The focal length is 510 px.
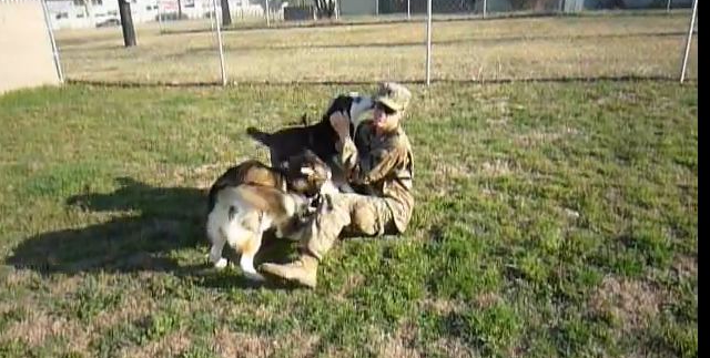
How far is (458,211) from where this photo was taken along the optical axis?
3654 mm

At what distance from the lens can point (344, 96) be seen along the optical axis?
321cm

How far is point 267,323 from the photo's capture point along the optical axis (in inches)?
97.0

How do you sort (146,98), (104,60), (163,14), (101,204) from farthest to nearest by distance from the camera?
(163,14) → (104,60) → (146,98) → (101,204)

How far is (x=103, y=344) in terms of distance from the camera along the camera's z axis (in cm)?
238

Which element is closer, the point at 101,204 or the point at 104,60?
the point at 101,204

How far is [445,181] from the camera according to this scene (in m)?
4.24

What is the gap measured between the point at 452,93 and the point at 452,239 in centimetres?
458

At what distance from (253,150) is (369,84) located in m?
3.43

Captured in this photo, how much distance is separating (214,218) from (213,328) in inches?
23.0

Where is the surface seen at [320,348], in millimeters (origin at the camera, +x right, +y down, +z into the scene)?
(-158, 767, 2291)

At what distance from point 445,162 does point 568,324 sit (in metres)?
2.43

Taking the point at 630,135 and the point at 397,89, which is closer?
the point at 397,89

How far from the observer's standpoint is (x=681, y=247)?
10.0 ft

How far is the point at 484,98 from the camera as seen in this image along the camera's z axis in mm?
7149

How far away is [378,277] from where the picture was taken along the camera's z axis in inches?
111

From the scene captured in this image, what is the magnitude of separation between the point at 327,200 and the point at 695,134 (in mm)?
4185

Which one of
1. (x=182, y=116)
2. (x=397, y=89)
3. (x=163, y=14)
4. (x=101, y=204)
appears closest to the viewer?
(x=397, y=89)

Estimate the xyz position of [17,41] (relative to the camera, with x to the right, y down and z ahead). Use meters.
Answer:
(-6.38, -2.60, 9.62)

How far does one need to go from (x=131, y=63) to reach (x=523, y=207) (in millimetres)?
11601

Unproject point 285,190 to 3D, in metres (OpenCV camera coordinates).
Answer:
(-0.39, 0.06, 2.88)

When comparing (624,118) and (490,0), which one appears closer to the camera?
(624,118)

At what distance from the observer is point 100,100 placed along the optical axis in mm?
8388
